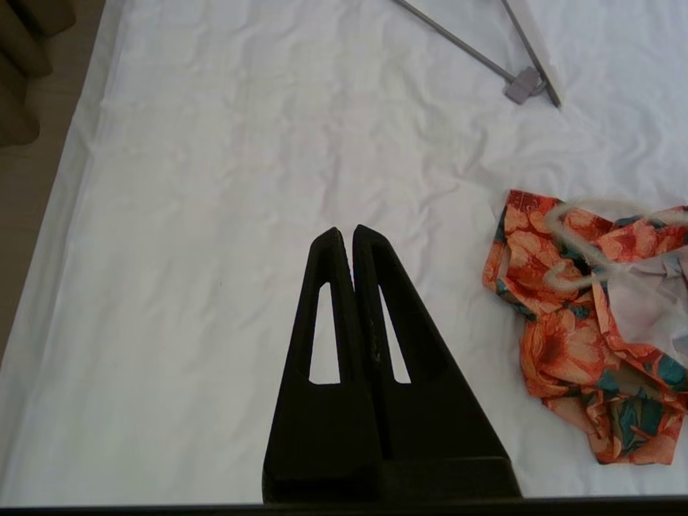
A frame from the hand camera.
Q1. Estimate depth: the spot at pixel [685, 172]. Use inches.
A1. It's about 25.2 in away.

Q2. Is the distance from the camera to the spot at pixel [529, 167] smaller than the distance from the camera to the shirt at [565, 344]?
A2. no

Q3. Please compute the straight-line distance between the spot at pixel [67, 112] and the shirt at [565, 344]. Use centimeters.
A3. That's roughly 135.6 cm.

